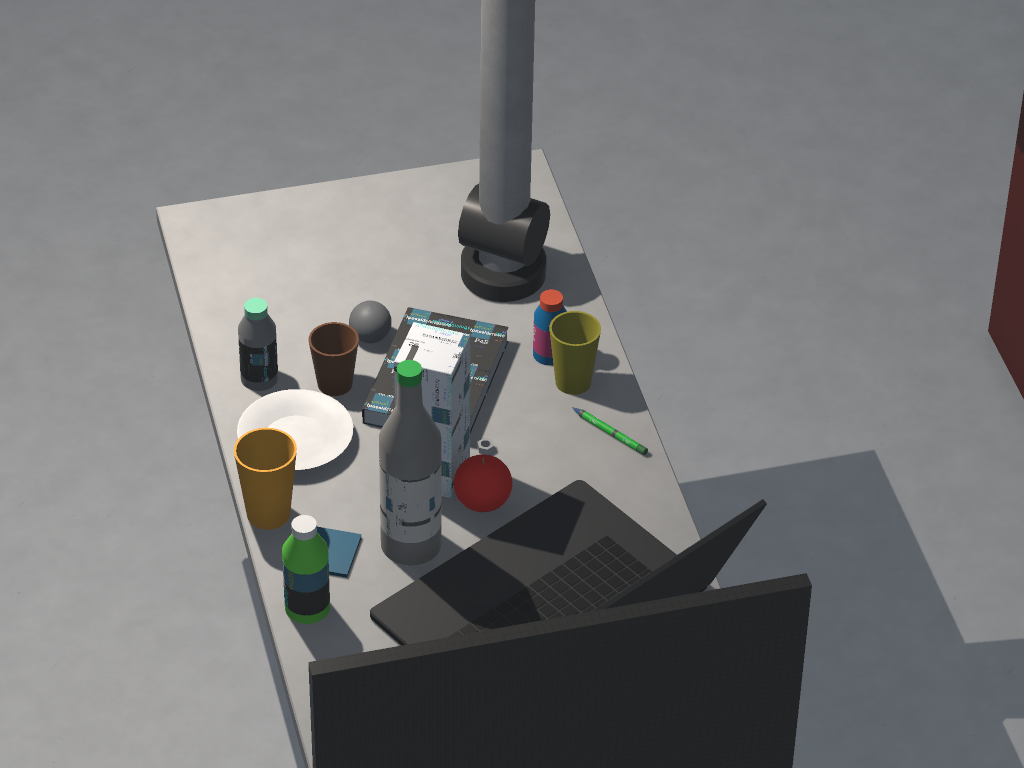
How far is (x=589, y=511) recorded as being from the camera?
4292mm

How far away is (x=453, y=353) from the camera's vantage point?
4.200 metres

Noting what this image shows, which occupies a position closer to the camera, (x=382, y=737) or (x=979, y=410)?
(x=382, y=737)

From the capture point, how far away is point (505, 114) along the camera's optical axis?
439.9cm

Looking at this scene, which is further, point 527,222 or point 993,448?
point 993,448

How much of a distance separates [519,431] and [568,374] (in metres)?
0.100

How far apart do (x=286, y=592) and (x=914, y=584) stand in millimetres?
1569

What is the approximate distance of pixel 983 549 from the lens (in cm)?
547.4

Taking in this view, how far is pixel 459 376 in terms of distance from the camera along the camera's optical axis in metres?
4.217

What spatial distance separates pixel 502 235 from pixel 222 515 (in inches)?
45.53

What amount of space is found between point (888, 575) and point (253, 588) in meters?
1.011

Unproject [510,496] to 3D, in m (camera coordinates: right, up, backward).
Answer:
(-0.002, -0.143, -4.327)

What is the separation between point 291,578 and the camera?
4.115 meters

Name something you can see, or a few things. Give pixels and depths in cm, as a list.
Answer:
- plate (303, 422): 441.4 cm
- pen (611, 431): 440.2 cm

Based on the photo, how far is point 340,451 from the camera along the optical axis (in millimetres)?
4353

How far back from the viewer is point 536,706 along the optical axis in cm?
386.4

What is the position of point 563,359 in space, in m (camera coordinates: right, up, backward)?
(0.067, 0.032, -4.417)

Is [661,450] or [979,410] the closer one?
[661,450]
